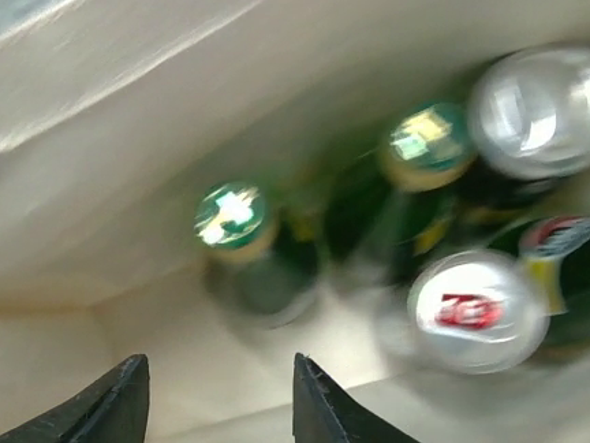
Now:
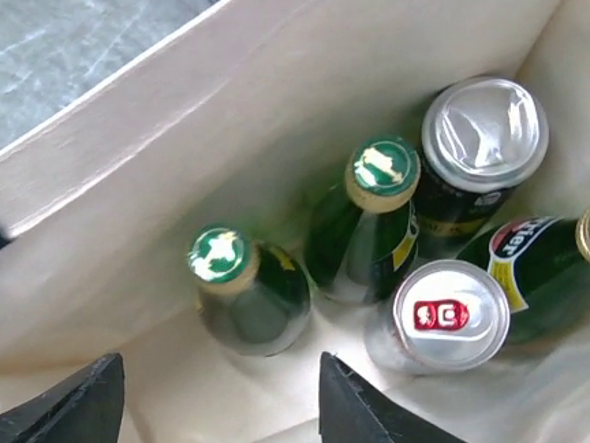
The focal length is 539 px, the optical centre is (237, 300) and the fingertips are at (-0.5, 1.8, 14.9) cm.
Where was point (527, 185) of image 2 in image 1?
[582, 176]
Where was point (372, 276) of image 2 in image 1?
[393, 258]
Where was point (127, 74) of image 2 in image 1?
out of view
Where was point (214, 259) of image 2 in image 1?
[224, 222]
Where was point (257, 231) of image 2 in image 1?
[275, 191]
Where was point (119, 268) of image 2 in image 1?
[118, 211]
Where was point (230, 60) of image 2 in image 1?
out of view
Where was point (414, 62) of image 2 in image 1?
[479, 15]
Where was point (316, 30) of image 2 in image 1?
out of view
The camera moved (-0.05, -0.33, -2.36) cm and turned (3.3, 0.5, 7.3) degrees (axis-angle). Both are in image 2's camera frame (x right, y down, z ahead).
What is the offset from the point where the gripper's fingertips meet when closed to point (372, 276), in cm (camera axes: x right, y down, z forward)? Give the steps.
In image 1: (393, 258)
Lens distortion: small, but there's too little parallax to triangulate reliably
Depth by eye ≈ 28.9 cm
Right of the camera = (x − centre x) × depth ÷ focal length = (372 − 237) × 28.9 ÷ 539 = 7.2 cm
Down from the camera = (y − centre y) × depth ÷ focal length = (276 − 300) × 28.9 ÷ 539 = -1.3 cm
From the fingertips = (right, down, depth) − fingertips = (7.2, -1.3, 28.9) − (-0.5, 1.8, 14.9) = (7.7, -3.1, 14.0) cm
Between the fingers? no
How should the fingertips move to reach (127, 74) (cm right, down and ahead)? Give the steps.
In image 1: out of view, so can't triangulate
Depth by eye ≈ 15.3 cm
Right of the camera = (x − centre x) × depth ÷ focal length = (127 − 237) × 15.3 ÷ 539 = -3.1 cm
Down from the camera = (y − centre y) × depth ÷ focal length = (74 − 300) × 15.3 ÷ 539 = -6.4 cm
From the fingertips = (right, down, depth) − fingertips = (-3.1, -6.4, 15.3) − (-0.5, 1.8, 14.9) = (-2.6, -8.2, 0.4) cm
Between the fingers? no
